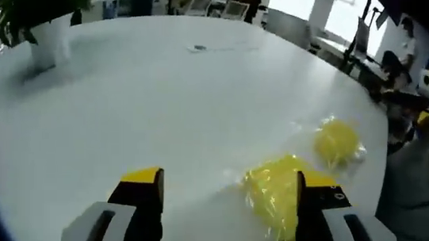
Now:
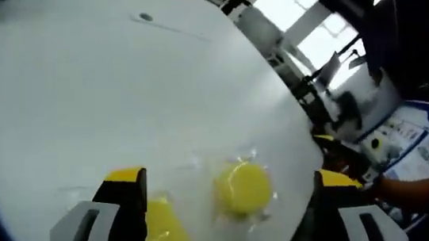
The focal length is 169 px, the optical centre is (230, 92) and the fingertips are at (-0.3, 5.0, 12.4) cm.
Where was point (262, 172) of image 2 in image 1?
[346, 123]
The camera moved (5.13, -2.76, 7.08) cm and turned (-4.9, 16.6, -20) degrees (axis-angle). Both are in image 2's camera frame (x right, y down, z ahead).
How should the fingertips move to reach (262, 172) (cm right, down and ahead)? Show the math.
In image 1: (346, 123)
Lens distortion: too large to triangulate
Depth ≈ 22.4 cm
Right of the camera ≈ 4.7 cm
Down from the camera ≈ 11.7 cm
Offset = (right, down, depth) - fingertips = (4.7, 11.7, 22.4) - (-0.3, 5.0, 12.4) = (5.0, 6.7, 10.0) cm
Is that point where the fingertips would close? no
